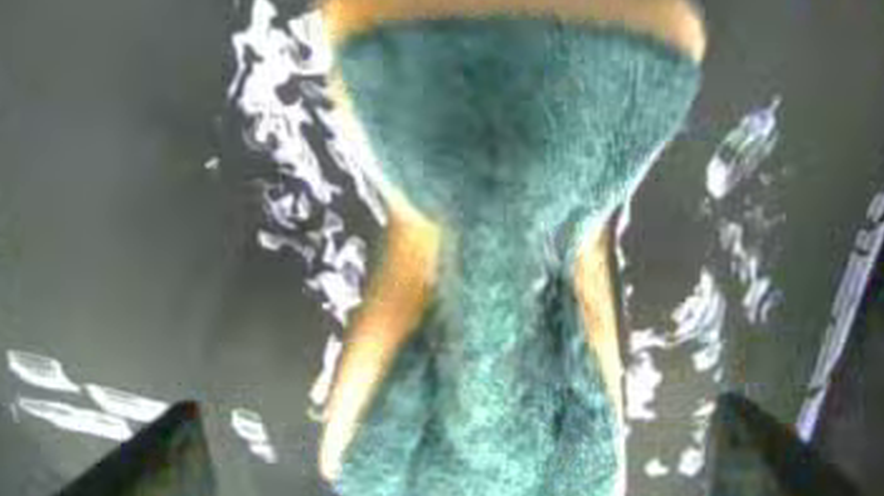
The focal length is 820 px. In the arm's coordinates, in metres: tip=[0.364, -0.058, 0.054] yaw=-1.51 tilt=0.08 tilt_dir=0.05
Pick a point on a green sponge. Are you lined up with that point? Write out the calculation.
Green sponge: pixel (502, 278)
Spot straight below the gripper: (459, 292)
Error right in the image ~ 0.007 m
Error up in the image ~ 0.003 m
Image right, in the arm's axes = (cos(yaw), sin(yaw)) = (cos(-1.51), sin(-1.51)) = (0.061, -0.998)
Image up, in the arm's axes = (-sin(yaw), cos(yaw)) = (0.998, 0.061)
Move = error right * image right + error up * image up = 0.007 * (0.061, -0.998) + 0.003 * (0.998, 0.061) = (0.003, -0.007) m
New position = tip + move = (0.364, -0.058) + (0.003, -0.007) = (0.367, -0.065) m
Distance to move = sqrt(0.003**2 + (-0.007)**2) = 0.008 m
Lined up (within 0.02 m)? 0.008 < 0.02, so yes
